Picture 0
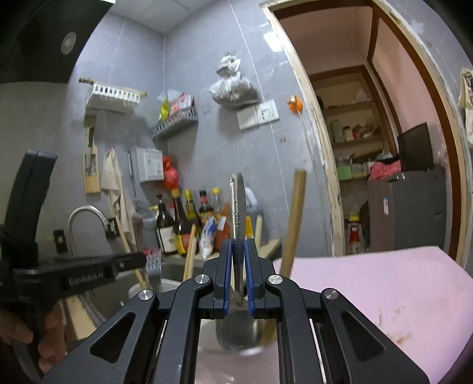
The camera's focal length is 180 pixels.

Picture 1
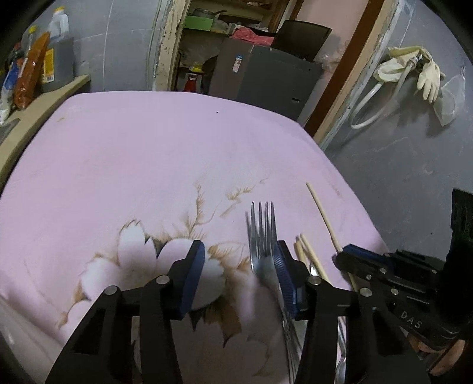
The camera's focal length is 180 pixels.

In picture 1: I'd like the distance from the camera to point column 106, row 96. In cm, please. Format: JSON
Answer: {"result_cm": 20.2}
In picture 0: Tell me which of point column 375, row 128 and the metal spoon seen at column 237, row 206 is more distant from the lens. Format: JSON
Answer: {"result": "point column 375, row 128"}
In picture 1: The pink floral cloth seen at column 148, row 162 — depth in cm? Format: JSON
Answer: {"result_cm": 15.3}
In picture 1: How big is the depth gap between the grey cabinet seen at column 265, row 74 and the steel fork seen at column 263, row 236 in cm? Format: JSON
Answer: {"result_cm": 63.3}
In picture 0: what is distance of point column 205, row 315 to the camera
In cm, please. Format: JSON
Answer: {"result_cm": 6.7}
